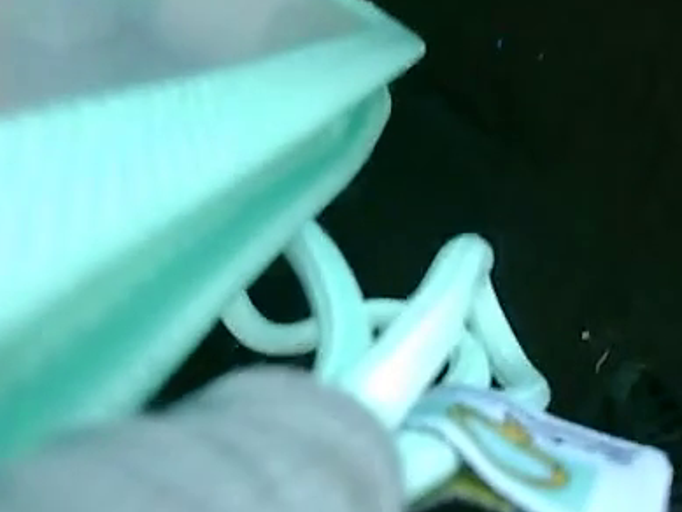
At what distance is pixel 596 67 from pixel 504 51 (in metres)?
0.02

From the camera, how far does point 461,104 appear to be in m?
0.19

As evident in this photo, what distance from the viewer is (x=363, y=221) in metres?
0.20

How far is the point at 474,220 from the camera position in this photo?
0.19m

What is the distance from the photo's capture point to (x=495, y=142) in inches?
7.58

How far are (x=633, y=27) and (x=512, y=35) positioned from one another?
0.03 metres

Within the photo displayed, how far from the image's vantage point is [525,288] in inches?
7.49

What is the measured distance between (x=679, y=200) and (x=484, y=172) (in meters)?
0.04

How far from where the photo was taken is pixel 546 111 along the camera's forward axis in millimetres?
191

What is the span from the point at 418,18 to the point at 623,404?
0.10 meters

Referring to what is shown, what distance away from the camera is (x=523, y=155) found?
19.1cm

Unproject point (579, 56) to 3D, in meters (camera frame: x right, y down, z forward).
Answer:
(0.057, -0.048, 0.190)

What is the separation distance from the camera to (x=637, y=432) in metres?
0.18

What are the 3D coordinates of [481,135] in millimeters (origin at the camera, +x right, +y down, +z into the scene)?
(34, -29, 193)

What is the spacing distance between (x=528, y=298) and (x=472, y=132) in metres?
0.04

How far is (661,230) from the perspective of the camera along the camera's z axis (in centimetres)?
18.6

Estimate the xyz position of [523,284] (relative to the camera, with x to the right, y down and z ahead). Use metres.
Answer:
(0.044, 0.007, 0.190)
